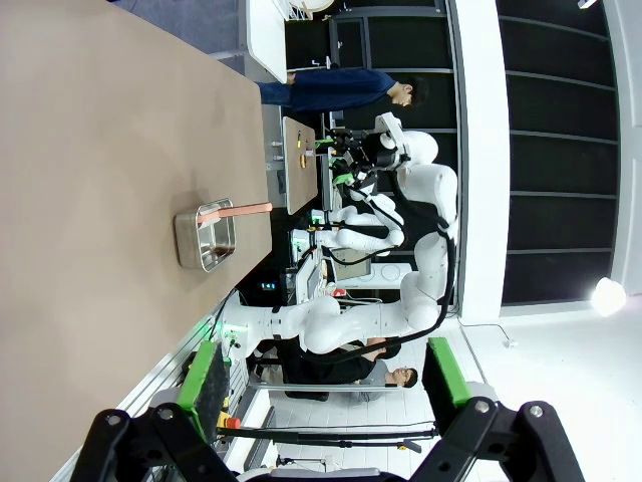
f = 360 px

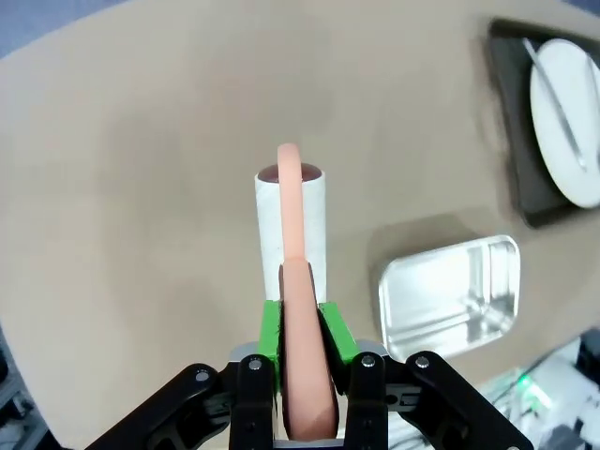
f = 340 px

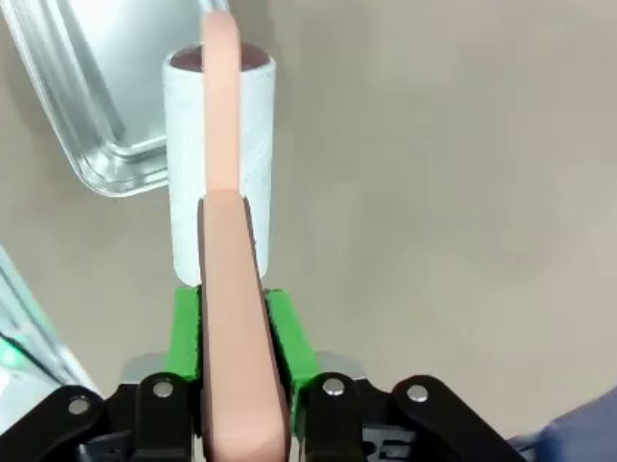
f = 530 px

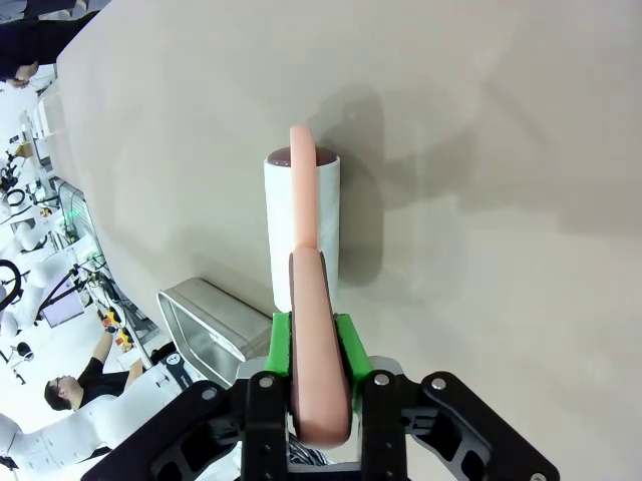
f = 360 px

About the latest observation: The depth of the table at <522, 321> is 19 centimeters.
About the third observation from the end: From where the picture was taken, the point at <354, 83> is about 36 centimeters away.
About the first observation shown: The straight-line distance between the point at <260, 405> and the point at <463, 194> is 352 centimeters.
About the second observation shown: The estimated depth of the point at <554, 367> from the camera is 59 centimeters.
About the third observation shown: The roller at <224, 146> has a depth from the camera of 17 centimeters.
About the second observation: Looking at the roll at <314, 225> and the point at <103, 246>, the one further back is the point at <103, 246>.
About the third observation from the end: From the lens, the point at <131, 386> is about 37 centimeters away.
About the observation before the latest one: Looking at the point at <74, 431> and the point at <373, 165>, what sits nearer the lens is the point at <74, 431>.
